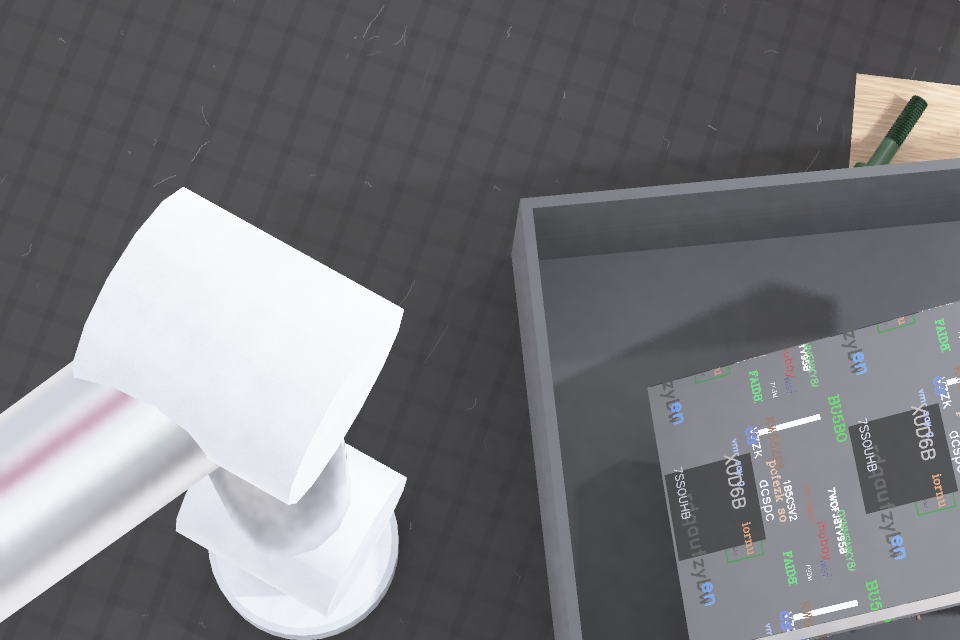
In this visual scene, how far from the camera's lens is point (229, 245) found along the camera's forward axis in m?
0.83

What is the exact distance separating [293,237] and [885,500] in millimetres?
409

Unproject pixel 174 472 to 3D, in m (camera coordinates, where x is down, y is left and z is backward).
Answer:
(0.057, 0.113, -0.843)

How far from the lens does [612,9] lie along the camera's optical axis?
1.47 m

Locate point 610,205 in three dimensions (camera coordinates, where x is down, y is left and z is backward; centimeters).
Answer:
(-6.6, -7.6, -131.8)

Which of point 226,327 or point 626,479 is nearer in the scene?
point 226,327

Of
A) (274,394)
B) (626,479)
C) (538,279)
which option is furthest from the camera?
(626,479)

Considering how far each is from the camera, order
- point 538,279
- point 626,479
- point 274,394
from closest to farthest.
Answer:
point 274,394, point 538,279, point 626,479

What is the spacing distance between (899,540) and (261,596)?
1.217ft

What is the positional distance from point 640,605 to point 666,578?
0.075ft

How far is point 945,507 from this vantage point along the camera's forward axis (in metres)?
1.24

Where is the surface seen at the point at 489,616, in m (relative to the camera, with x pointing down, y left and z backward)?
(0.179, -0.006, -1.369)

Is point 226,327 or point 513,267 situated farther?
point 513,267

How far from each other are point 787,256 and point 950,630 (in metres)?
0.25

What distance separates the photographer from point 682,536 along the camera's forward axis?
51.04 inches

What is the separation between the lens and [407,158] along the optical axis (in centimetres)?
143.7

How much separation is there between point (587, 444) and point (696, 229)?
0.15 m

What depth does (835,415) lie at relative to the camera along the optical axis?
1284mm

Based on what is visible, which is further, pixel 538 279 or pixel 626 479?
pixel 626 479

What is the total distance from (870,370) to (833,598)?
0.434 ft

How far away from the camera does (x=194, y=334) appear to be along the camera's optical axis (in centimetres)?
81.4

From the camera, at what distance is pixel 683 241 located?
141.2cm

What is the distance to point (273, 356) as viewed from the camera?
81.2 cm
